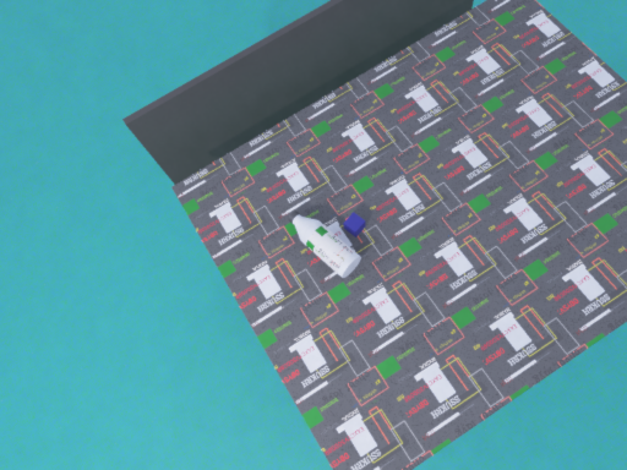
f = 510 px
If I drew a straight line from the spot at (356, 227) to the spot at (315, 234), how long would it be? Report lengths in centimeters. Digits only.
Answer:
10.2
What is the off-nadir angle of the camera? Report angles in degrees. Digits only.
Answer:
22
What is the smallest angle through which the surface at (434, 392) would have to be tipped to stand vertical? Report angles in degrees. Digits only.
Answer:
90
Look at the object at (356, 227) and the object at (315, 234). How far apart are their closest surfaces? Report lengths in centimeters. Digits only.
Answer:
3.4
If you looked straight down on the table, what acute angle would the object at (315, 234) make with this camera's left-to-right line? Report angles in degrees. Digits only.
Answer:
44
